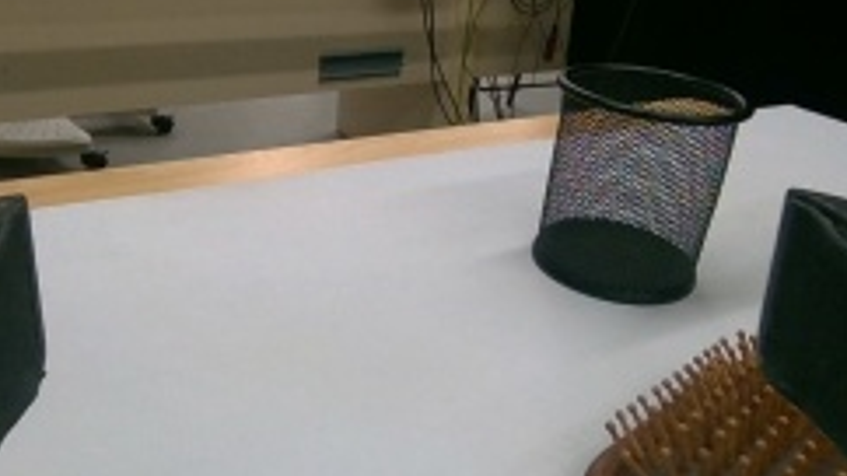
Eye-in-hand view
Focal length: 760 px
Wider than 40 mm? I mean the cup at 645,134. (yes/no) Yes.
Quick one: depth of the cup at 645,134? A rough figure will do. The cup at 645,134 is at a depth of 337 mm.
